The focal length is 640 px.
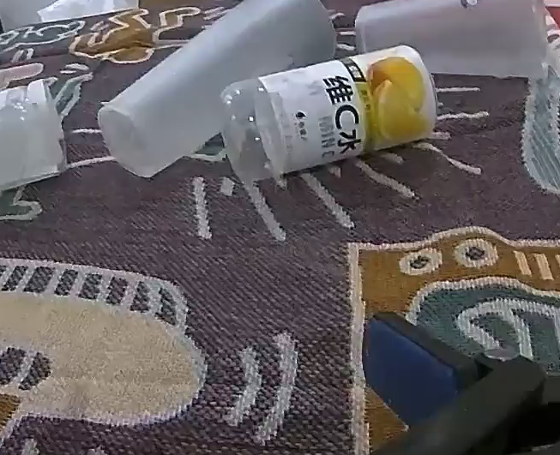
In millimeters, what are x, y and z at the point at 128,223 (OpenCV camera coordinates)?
(-88, -2, 366)

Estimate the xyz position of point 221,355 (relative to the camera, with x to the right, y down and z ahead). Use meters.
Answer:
(-0.024, 0.056, 0.278)

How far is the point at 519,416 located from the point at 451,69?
1.399 feet

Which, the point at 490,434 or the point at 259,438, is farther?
the point at 259,438

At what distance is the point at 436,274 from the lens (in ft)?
0.991

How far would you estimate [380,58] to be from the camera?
1.224 ft

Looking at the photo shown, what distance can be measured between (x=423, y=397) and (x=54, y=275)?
264 millimetres

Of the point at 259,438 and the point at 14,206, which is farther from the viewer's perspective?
the point at 14,206

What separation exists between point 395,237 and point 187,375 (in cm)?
13.1

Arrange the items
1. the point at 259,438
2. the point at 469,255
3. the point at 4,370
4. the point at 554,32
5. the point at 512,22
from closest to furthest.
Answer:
the point at 259,438
the point at 4,370
the point at 469,255
the point at 512,22
the point at 554,32

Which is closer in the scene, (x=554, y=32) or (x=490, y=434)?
(x=490, y=434)

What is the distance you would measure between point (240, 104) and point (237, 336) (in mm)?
142

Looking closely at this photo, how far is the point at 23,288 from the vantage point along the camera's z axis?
32.2cm

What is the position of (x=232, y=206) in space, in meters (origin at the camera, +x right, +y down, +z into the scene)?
(-0.027, -0.012, 0.371)

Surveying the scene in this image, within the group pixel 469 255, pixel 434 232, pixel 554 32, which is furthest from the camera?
pixel 554 32

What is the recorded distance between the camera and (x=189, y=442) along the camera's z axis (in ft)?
0.794

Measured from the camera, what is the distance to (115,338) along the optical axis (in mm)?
290

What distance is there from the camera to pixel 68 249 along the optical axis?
0.348m

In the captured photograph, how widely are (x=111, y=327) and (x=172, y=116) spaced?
0.494ft

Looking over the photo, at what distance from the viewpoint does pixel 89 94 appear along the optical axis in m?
0.511

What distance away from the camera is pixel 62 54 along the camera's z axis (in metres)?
0.609

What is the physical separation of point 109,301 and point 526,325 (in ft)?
0.656

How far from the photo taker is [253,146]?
0.375 m
